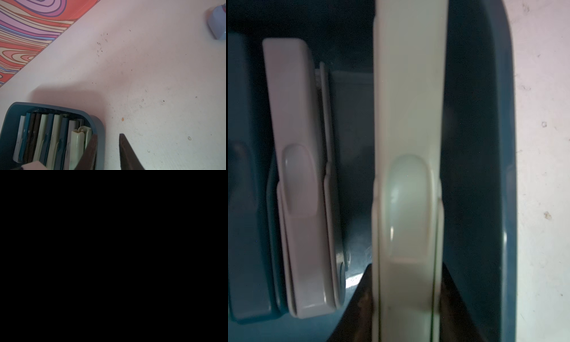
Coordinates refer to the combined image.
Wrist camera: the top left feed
Give the straight-line distance between the storage box at (8,126) and the tool tip. (in centimeters)
41.1 centimeters
